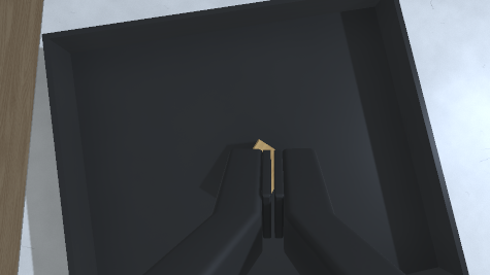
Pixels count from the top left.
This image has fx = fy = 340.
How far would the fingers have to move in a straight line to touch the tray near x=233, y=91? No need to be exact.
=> roughly 22 centimetres
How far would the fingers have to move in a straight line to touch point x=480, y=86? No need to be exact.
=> roughly 32 centimetres
